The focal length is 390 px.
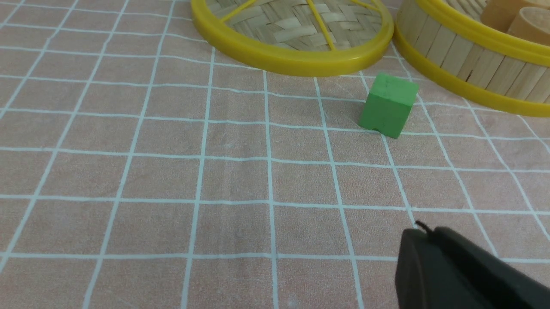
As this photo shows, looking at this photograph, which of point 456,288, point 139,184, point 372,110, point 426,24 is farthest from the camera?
point 426,24

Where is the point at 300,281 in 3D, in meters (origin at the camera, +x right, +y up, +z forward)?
(0.013, -0.070, 0.221)

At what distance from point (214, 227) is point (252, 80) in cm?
15.8

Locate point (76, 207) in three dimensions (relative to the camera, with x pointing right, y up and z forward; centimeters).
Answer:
(-12.1, -2.9, 23.6)

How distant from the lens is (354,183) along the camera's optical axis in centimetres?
28.0

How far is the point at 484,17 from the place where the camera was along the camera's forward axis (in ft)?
1.38

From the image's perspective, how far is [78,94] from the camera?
306 millimetres

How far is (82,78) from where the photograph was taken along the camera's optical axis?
0.32 meters

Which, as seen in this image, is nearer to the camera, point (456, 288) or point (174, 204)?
point (456, 288)

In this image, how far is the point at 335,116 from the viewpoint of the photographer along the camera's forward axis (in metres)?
0.33

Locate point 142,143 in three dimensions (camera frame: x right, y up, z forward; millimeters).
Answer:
(-97, 11, 280)

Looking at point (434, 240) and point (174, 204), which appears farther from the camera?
point (174, 204)

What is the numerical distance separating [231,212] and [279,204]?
1.25 inches

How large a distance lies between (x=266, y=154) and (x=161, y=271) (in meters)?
0.11

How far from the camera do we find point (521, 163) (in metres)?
0.32

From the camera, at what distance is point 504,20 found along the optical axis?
15.75 inches

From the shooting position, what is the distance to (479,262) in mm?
95

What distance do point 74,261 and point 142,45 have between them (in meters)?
0.22

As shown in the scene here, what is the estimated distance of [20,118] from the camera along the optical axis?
11.07 inches

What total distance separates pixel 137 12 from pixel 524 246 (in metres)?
0.40

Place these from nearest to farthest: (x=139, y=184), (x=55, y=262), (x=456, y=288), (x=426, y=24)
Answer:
(x=456, y=288) → (x=55, y=262) → (x=139, y=184) → (x=426, y=24)

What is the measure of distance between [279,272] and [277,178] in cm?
7.2

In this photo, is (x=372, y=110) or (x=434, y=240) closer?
(x=434, y=240)
